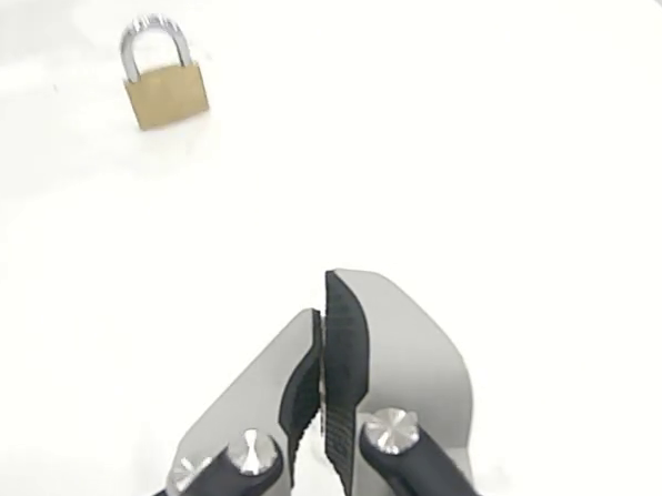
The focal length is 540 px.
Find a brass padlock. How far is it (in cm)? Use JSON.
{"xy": [171, 94], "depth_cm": 33.3}
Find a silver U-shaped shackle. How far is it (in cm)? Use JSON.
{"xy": [127, 50], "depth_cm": 34.1}
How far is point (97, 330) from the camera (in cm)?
25.9
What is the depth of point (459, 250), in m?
0.265
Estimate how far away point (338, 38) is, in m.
0.378
